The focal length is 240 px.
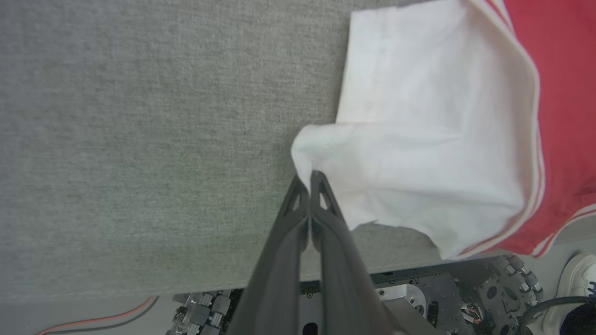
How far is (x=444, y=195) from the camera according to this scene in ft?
0.389

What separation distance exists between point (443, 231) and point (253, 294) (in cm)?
11.9

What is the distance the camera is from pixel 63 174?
0.299 ft

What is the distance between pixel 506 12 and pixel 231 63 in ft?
0.391

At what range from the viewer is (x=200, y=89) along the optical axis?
93 mm

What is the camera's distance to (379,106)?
0.106 m

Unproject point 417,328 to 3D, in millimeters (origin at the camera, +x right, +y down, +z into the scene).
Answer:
(160, 215, 315)

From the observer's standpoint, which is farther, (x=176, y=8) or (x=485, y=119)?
(x=485, y=119)

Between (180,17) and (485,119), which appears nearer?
(180,17)

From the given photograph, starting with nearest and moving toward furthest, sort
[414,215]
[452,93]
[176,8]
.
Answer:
[176,8], [452,93], [414,215]

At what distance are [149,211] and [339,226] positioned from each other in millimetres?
82

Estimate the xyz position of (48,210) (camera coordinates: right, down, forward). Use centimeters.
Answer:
(-10.1, 1.7, 9.4)

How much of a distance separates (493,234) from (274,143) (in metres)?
0.131

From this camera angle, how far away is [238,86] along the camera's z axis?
95 mm

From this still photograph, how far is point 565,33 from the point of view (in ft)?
0.375

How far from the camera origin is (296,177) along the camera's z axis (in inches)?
3.85

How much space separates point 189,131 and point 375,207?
0.305 ft

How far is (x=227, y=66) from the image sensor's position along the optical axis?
0.092 metres

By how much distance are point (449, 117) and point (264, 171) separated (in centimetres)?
9.0

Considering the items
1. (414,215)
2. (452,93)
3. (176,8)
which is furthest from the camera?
(414,215)

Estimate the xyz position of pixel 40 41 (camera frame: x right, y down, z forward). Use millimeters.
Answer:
(-89, -43, 78)

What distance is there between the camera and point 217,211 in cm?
11.0

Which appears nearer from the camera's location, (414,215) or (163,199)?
(163,199)
